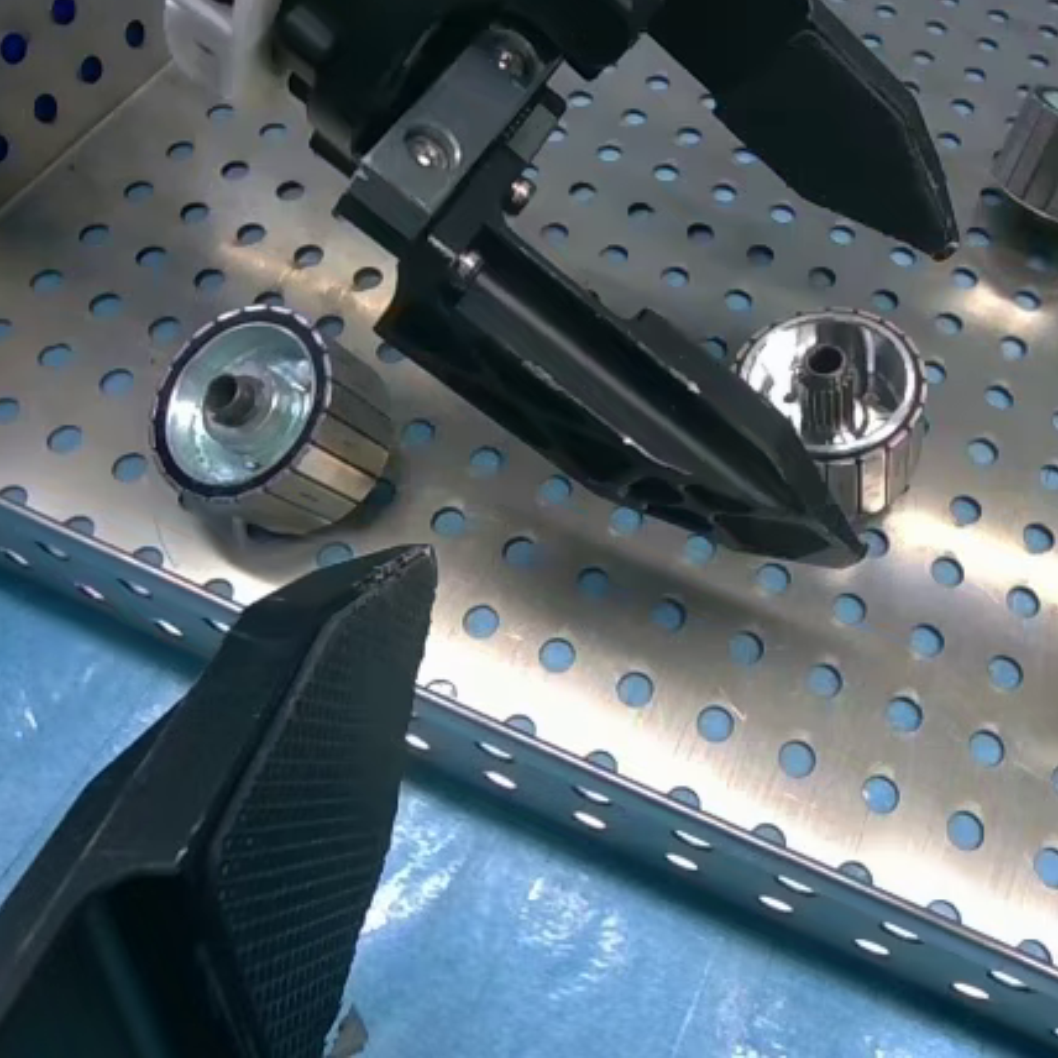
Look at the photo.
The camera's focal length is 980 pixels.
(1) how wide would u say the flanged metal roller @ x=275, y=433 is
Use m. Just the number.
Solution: 0.042
